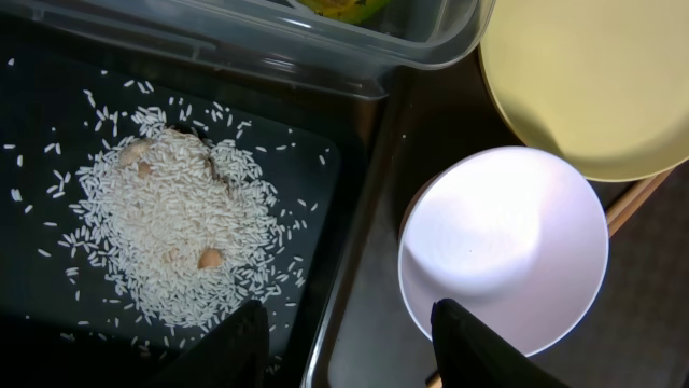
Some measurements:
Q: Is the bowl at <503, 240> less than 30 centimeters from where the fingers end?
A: yes
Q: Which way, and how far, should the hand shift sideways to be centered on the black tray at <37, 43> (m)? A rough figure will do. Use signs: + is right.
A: -0.17
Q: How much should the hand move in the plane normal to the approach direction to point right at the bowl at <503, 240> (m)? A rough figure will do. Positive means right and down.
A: [0.11, 0.06]
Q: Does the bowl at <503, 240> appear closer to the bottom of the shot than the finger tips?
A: no
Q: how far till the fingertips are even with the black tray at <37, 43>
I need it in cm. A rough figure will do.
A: 14
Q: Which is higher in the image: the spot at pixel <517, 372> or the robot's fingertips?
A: the robot's fingertips
